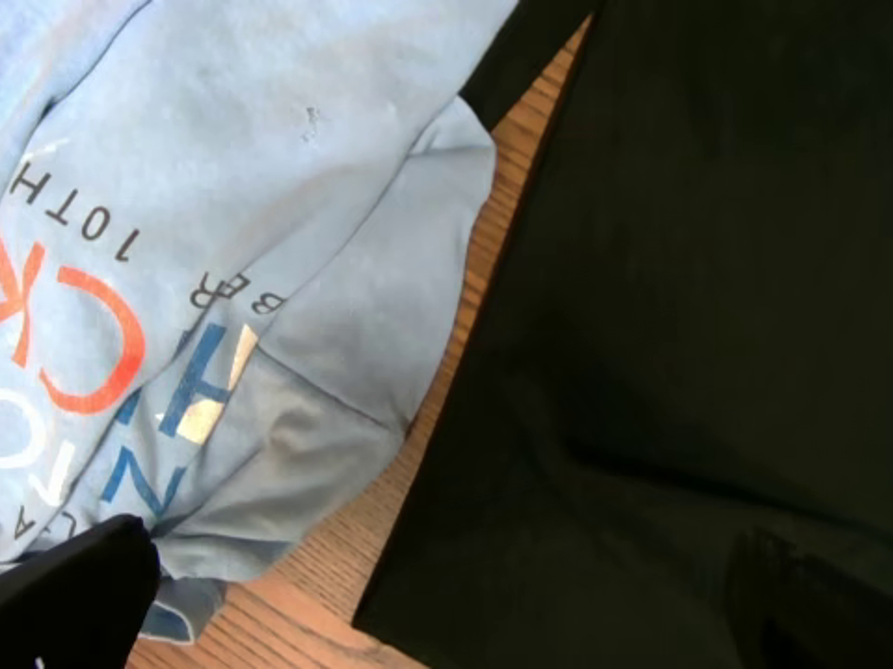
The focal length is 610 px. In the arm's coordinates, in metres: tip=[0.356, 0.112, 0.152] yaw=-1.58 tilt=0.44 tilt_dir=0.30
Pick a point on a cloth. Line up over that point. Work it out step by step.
Cloth: pixel (155, 253)
Going straight down, the gripper lands at: (492, 403)
Error right in the image ≈ -0.126 m
Error up in the image ≈ 0.059 m
Image right, in the arm's axes = (cos(yaw), sin(yaw)) = (cos(-1.58), sin(-1.58)) = (-0.009, -1.000)
Image up, in the arm's axes = (-sin(yaw), cos(yaw)) = (1.000, -0.009)
Move = error right * image right + error up * image up = -0.126 * (-0.009, -1.000) + 0.059 * (1.000, -0.009) = (0.060, 0.125) m
Target = tip + move = (0.356, 0.112) + (0.060, 0.125) = (0.416, 0.237) m
Length of the move = sqrt(0.060^2 + 0.125^2) = 0.139 m
Already lined up (within 0.02 m)? 0.139 >= 0.02, so no
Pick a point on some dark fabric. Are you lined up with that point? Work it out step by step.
Dark fabric: pixel (746, 368)
Going straight down, the gripper lands at: (492, 403)
Error right in the image ≈ 0.100 m
Error up in the image ≈ 0.017 m
Image right, in the arm's axes = (cos(yaw), sin(yaw)) = (cos(-1.58), sin(-1.58)) = (-0.009, -1.000)
Image up, in the arm's axes = (-sin(yaw), cos(yaw)) = (1.000, -0.009)
Move = error right * image right + error up * image up = 0.100 * (-0.009, -1.000) + 0.017 * (1.000, -0.009) = (0.016, -0.100) m
Target = tip + move = (0.356, 0.112) + (0.016, -0.100) = (0.372, 0.012) m
Length of the move = sqrt(0.016^2 + (-0.100)^2) = 0.101 m
Lined up (within 0.02 m)? 0.101 >= 0.02, so no
